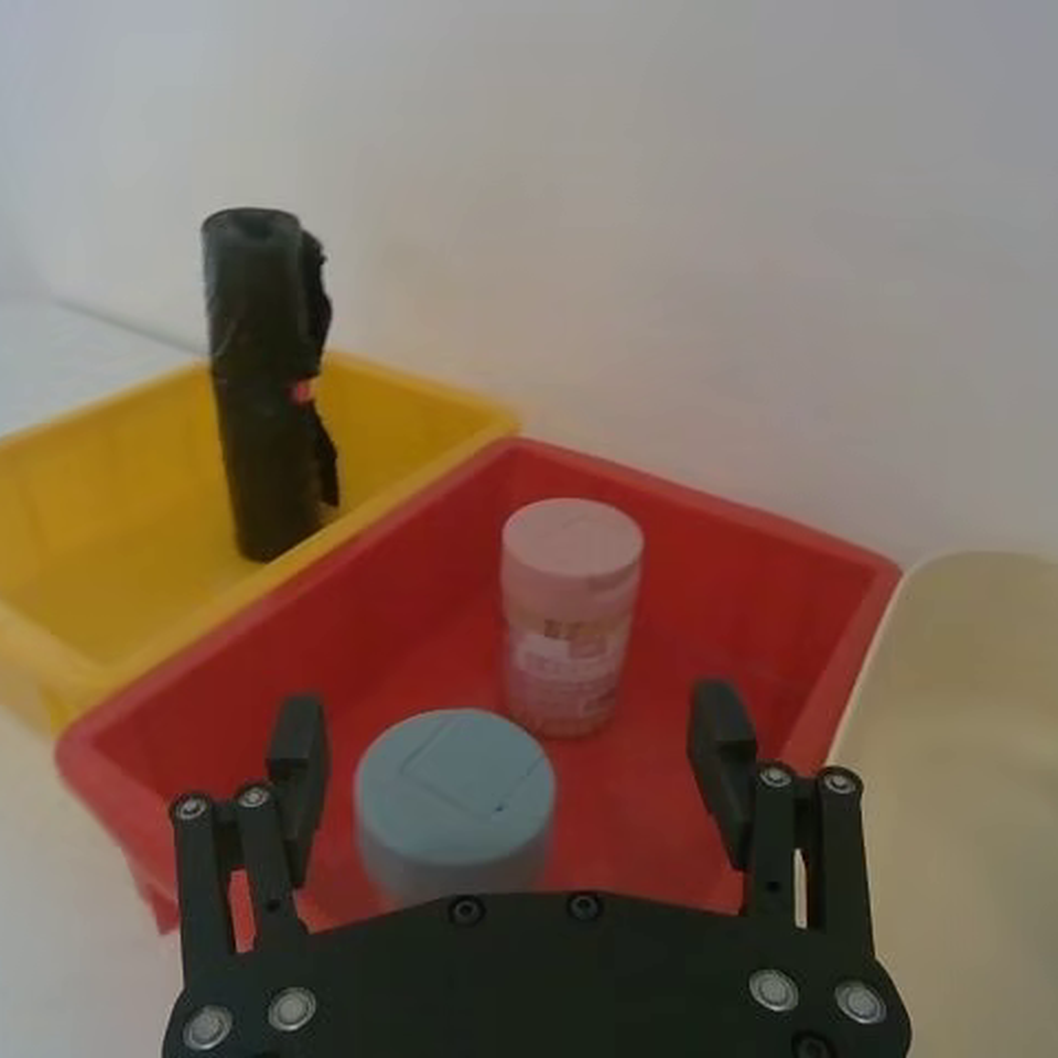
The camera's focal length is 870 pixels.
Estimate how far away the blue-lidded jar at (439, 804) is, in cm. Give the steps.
True span ~ 4.7 cm
Edge pixels: (356, 814), (553, 791)
Span in pixels = sqrt((553 - 356)**2 + (814 - 791)**2) = 198 px
Distance = focal length * true span / span in pixels = 870 * 4.7 / 198 = 20.7 cm
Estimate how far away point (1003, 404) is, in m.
0.367
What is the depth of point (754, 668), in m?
0.364
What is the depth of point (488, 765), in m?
0.214
